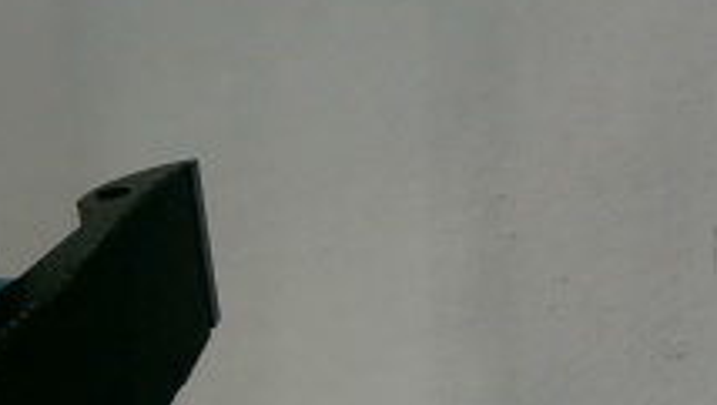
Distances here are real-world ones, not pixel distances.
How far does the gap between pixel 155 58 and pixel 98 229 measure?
166 millimetres

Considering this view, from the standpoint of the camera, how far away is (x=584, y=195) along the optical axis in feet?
0.75

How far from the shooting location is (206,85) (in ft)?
0.78

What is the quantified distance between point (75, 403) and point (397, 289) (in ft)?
0.56

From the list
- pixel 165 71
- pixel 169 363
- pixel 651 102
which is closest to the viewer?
pixel 169 363

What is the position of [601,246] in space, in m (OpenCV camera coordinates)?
(0.079, 0.014, 0.230)

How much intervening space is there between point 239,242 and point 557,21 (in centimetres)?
12.4

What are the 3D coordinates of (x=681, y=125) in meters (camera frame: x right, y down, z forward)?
(0.103, -0.024, 0.218)

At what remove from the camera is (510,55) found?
0.725ft

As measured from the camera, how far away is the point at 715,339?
232 millimetres

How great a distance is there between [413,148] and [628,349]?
0.10 meters

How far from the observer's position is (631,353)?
9.31 inches

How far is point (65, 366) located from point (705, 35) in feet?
0.67

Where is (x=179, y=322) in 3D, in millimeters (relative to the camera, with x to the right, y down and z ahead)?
(-22, 15, 97)

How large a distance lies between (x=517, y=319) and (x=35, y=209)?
0.16m

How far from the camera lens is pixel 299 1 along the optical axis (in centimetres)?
22.7

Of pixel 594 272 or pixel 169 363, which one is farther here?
pixel 594 272

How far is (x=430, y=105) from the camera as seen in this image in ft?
0.75

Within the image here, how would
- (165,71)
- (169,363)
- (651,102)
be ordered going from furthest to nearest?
(165,71) > (651,102) > (169,363)

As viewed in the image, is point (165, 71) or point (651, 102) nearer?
point (651, 102)

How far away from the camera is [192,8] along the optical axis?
232 mm

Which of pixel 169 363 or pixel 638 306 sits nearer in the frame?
pixel 169 363

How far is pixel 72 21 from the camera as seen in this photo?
23.9cm
